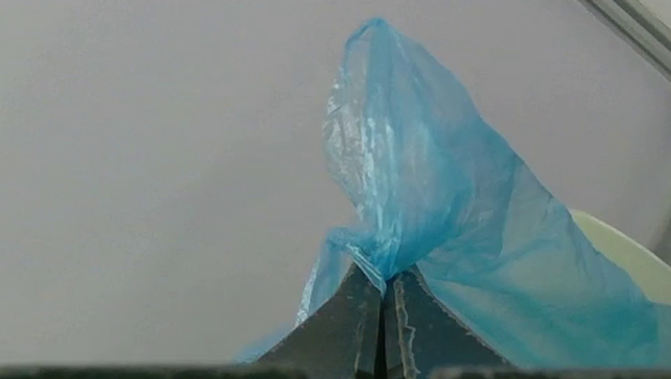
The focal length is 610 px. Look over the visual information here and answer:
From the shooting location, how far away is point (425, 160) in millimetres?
119

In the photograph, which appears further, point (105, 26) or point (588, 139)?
point (588, 139)

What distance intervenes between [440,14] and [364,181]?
1.737 feet

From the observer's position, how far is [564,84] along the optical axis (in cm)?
63.9

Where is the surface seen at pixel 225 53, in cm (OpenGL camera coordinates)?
(-9.8, 12.4, -56.7)

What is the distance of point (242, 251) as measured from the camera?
0.584m

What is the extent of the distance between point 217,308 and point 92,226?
0.132m

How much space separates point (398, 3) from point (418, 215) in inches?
20.46

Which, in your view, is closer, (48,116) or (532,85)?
(48,116)

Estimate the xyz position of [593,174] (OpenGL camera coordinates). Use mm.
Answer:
(287, 16, -655)

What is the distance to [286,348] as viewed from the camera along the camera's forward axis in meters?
0.087

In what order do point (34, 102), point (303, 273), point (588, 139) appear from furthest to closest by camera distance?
point (588, 139)
point (303, 273)
point (34, 102)

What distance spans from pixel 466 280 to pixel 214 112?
0.471 metres

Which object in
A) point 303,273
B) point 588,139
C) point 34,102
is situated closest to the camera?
point 34,102

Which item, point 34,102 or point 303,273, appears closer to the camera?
point 34,102

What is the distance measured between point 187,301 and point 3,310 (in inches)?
5.89

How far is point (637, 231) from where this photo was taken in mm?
666

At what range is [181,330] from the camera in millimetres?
579

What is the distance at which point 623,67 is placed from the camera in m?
0.651

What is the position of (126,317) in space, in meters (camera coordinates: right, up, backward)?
(-0.185, -0.115, -0.567)

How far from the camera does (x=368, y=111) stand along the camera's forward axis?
121 mm

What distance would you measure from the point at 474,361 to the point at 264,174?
0.514m

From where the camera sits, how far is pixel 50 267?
551mm
